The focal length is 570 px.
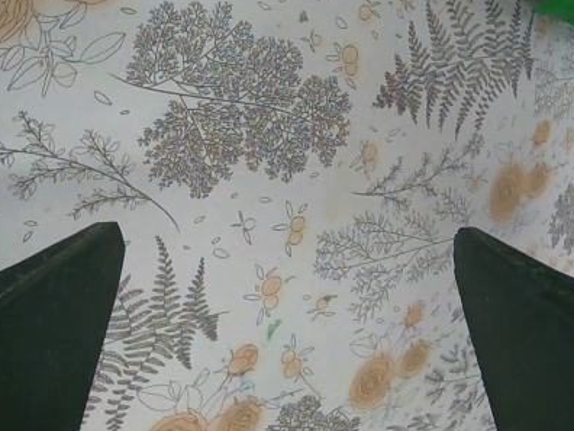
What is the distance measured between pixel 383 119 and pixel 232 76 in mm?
105

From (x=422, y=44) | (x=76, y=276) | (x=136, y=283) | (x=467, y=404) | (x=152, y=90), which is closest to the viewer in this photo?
(x=76, y=276)

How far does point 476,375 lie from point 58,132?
0.390 meters

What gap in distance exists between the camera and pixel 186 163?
263 millimetres

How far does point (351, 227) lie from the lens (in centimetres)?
33.9

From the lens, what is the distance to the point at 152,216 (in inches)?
10.30

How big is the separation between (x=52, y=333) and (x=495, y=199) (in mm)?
369

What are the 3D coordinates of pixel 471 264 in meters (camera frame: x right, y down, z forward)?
(0.044, 0.012, 0.136)

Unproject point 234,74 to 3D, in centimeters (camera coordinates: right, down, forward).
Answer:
(-2.5, -6.6, 26.3)

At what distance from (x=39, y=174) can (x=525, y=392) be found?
19.3cm

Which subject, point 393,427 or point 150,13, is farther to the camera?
point 393,427

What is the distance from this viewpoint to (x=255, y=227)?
29.8cm

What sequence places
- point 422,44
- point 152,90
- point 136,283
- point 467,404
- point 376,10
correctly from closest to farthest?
point 152,90 → point 136,283 → point 376,10 → point 422,44 → point 467,404

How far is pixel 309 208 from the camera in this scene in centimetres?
31.6

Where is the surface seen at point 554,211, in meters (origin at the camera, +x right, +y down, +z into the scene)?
(0.226, -0.004, 0.477)

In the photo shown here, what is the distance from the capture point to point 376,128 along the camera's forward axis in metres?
0.328

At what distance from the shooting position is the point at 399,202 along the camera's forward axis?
1.174 feet

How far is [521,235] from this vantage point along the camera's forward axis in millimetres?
457

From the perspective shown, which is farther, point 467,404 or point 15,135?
point 467,404

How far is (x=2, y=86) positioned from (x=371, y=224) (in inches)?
8.58

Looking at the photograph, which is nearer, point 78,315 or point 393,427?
point 78,315

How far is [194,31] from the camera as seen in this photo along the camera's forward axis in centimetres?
24.5
